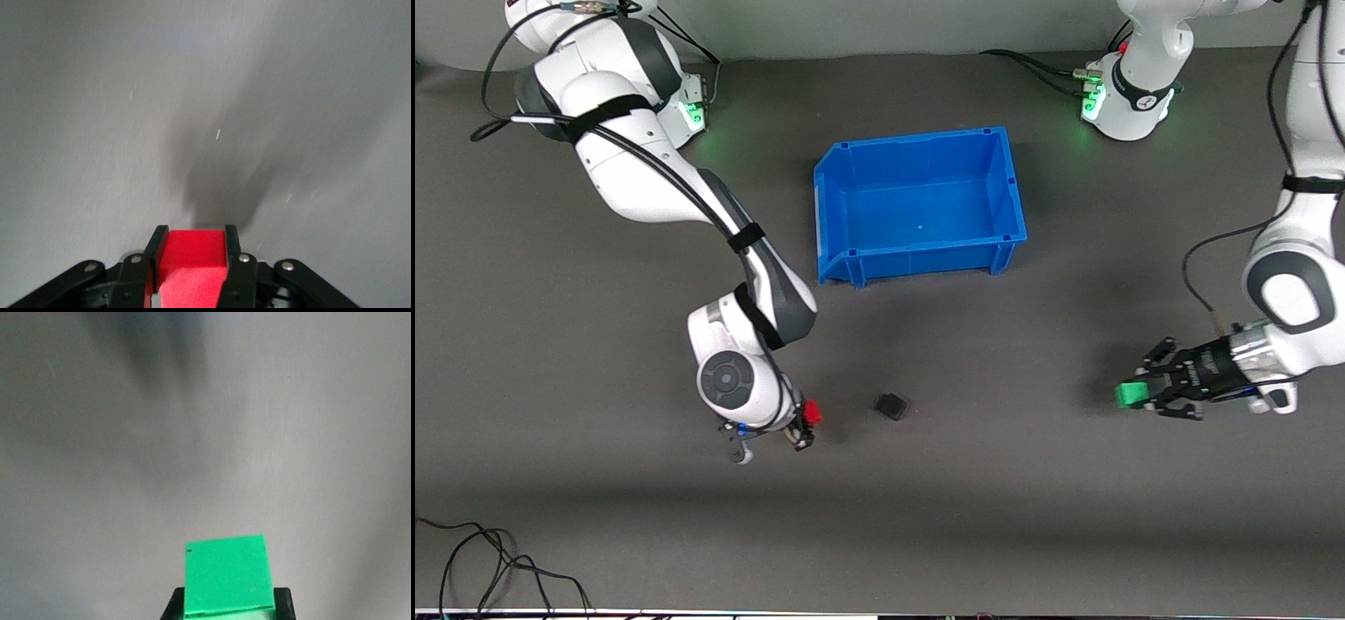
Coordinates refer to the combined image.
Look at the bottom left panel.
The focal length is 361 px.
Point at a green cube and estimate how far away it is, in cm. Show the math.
Pixel: (227, 589)
Edge pixels: (184, 598), (272, 588)
Apparent span = √((272 − 184)² + (598 − 588)²) = 89 px
Real span ≈ 3.3 cm
Distance from the camera = focal length × real span / apparent span = 361 × 3.3 / 89 = 13.4 cm
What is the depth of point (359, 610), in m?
0.467
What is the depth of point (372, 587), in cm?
42.1
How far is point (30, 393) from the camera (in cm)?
18.6
